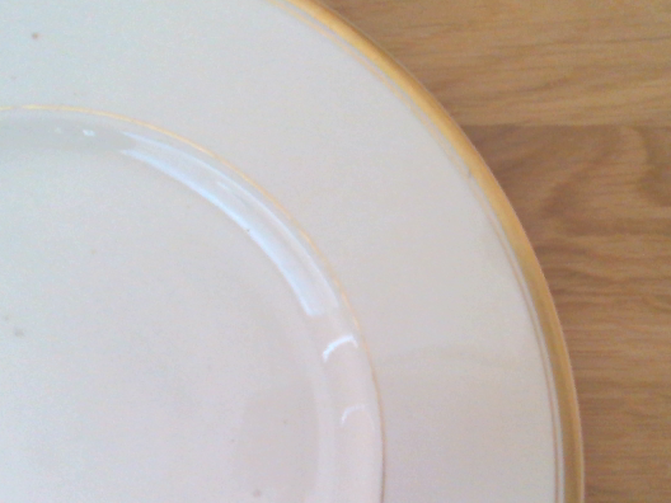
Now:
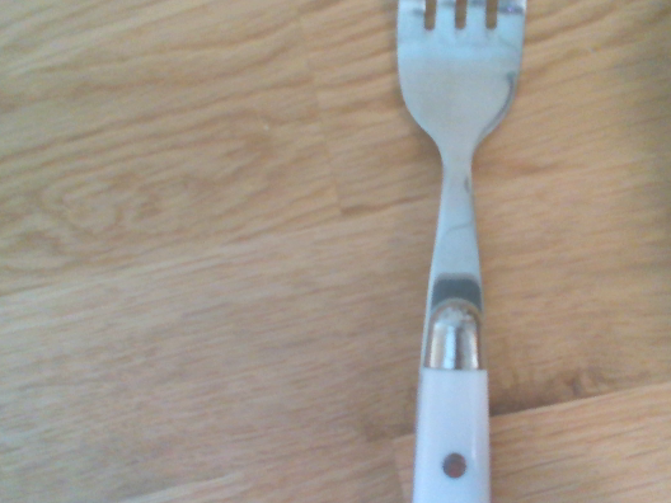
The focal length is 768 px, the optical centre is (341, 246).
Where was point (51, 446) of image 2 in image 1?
out of view
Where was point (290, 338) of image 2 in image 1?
out of view
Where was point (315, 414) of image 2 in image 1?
out of view
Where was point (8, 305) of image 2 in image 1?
out of view
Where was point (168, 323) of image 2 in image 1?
out of view
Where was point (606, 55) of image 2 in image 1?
out of view
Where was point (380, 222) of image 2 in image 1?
out of view
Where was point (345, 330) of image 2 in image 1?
out of view
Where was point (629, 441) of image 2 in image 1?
out of view
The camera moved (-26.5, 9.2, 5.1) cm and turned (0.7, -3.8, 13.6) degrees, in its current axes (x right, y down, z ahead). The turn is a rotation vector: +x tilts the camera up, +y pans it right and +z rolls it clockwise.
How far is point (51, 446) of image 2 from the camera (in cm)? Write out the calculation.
Same point in image 1: out of view, so can't triangulate
Depth ≈ 17.2 cm
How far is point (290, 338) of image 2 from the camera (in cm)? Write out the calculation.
Same point in image 1: out of view, so can't triangulate
Depth ≈ 16.9 cm
